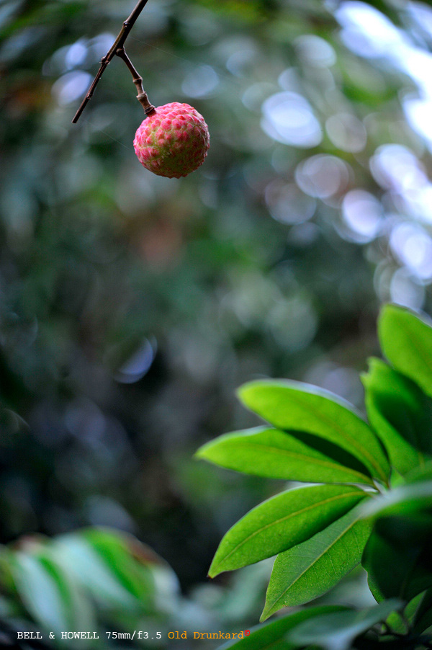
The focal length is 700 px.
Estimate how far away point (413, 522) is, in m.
0.211
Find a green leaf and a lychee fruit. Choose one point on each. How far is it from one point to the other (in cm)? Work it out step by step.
Green leaf: pixel (276, 457), depth: about 28.0 cm
Lychee fruit: pixel (172, 140), depth: about 29.8 cm
Offset in the image plane: about 13.7 cm
Depth offset = 29.8 - 28.0 = 1.8 cm
Straight-line distance = sqrt(offset in the image plane^2 + depth offset^2) = sqrt(13.7^2 + 1.8^2) = 13.8 cm
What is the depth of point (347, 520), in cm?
27.6
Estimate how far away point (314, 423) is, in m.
0.275
